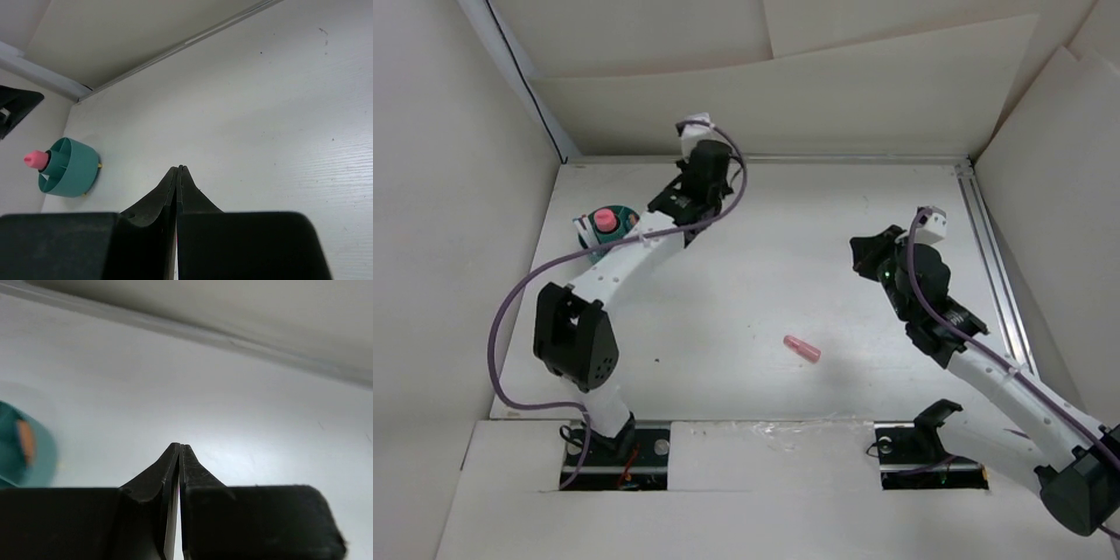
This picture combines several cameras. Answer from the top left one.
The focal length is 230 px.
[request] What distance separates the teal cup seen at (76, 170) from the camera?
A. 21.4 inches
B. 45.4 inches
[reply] A
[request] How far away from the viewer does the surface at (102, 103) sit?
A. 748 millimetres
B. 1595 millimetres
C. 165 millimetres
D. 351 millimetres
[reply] A
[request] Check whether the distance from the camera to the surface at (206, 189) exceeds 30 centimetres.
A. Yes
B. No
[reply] A
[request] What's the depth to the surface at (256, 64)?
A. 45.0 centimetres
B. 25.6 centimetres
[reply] A
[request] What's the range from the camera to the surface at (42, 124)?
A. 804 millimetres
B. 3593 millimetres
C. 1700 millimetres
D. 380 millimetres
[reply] A
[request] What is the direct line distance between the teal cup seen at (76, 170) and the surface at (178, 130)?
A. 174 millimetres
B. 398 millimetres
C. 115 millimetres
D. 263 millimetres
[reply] D
